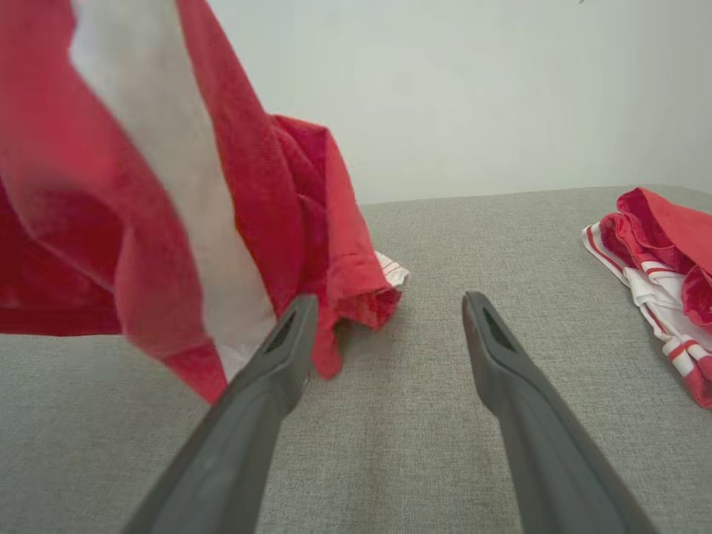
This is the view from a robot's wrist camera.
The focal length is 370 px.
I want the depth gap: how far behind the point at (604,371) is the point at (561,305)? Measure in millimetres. 45 mm
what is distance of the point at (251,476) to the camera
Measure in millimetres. 67 mm
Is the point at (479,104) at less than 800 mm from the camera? yes
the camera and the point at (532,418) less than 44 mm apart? no
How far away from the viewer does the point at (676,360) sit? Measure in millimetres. 174 mm
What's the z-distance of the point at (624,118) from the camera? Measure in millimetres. 501 mm
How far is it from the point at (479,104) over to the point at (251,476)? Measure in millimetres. 579 mm
